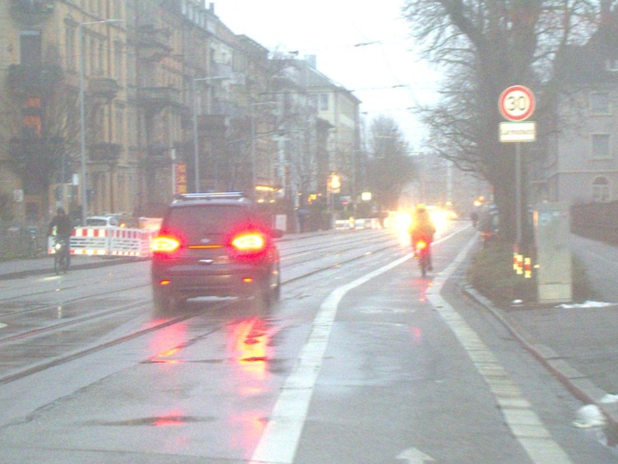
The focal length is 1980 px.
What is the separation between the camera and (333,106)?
33.8m

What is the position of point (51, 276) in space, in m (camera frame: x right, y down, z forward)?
(-9.02, 1.52, 68.93)

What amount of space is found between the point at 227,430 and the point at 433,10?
20791mm

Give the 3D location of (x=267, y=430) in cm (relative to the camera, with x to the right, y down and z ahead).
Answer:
(-29, 137, 1370)

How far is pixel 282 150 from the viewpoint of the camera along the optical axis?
33.8 meters

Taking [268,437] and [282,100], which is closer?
[268,437]

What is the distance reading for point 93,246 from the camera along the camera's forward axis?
226ft

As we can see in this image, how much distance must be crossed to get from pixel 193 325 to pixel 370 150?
560 centimetres

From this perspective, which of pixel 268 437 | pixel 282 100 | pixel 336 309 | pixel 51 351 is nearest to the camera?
pixel 268 437

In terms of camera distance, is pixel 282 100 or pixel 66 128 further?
pixel 66 128

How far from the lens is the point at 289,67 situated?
111 feet

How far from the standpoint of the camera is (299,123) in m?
34.0

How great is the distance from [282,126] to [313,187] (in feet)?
3.89

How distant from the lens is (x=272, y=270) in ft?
97.8

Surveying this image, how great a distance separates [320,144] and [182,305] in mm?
5107

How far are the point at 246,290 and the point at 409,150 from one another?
5.03m

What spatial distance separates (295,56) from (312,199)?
2.46 m

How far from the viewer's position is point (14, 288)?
225ft

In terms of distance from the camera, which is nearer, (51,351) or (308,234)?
(308,234)

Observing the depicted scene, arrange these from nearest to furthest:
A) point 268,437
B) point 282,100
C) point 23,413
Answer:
1. point 268,437
2. point 23,413
3. point 282,100

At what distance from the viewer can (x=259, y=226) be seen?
29.6 m

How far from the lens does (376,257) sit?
3391 cm

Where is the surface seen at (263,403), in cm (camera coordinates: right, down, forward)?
(-36, 135, 1568)
